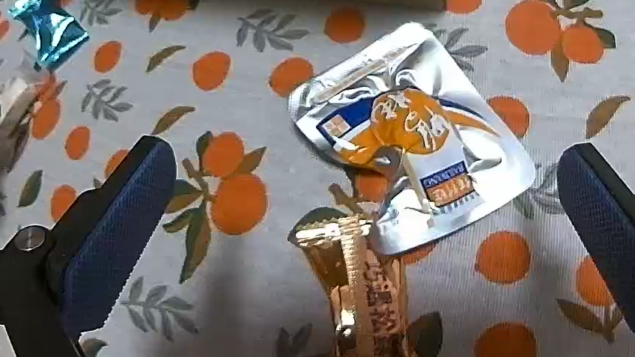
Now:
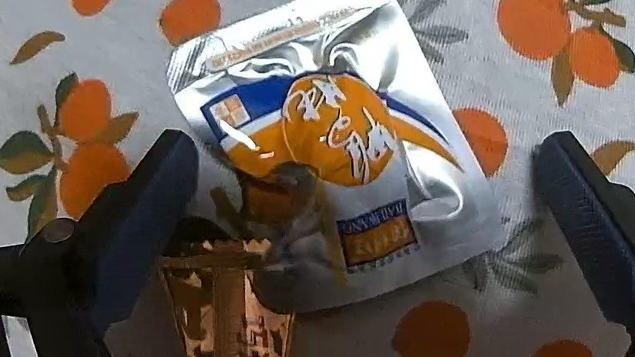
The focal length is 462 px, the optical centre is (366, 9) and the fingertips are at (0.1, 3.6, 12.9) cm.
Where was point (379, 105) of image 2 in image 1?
[435, 104]
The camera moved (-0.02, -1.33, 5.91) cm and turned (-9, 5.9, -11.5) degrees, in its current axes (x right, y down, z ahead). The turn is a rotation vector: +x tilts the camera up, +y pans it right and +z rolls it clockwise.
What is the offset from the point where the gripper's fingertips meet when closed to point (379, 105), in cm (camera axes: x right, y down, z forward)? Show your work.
Same point in image 1: (435, 104)
Lens distortion: small
With the camera's turn undone = (435, 104) rotated by (9, -5.9, 11.5) degrees = (374, 37)
Disparity in y = 37 - 105 = -68 px
Pixels from centre = 37 - 9 = 28 px
Depth = (focal length · move down - pixels from centre · move ahead) / disparity = (462 · (-1.33) - 28 · 5.91) / (-68) = (-614.46 - 165.48) / (-68) = -779.94 / (-68) = 11.5 cm
Right of the camera = (x - centre x) · depth / focal length = (379 - 366) · 11.5 / 462 = 0.3 cm
Down from the camera = (y - centre y) · depth / focal length = (105 - 9) · 11.5 / 462 = 2.4 cm
Offset = (right, down, depth) - fingertips = (0.3, 2.4, 11.5) - (0.1, 3.6, 12.9) = (0.2, -1.2, -1.4) cm
Between the fingers? maybe
